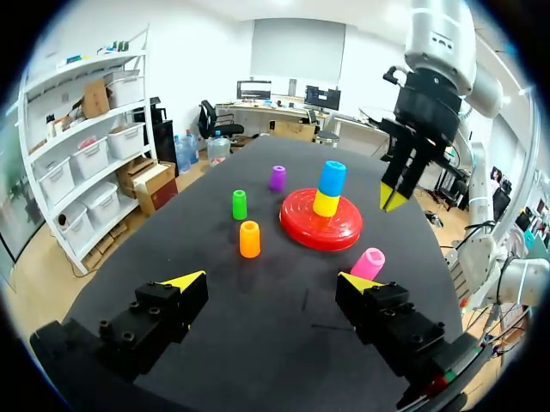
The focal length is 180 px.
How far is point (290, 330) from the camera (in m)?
0.189
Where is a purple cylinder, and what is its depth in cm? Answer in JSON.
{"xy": [278, 182], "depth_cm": 45.0}
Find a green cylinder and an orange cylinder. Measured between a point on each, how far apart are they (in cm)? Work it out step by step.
Green cylinder: pixel (239, 195), depth ≈ 33.1 cm
Orange cylinder: pixel (249, 233), depth ≈ 25.6 cm
Difference across the image ≈ 6.9 cm
Depth difference = 33.1 - 25.6 = 7.5 cm
Straight-line distance = √(difference across the image² + depth difference²) = √(6.9² + 7.5²) = 10.2 cm
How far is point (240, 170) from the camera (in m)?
0.542
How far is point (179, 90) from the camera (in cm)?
173.3
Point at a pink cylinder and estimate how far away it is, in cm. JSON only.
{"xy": [371, 261], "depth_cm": 22.4}
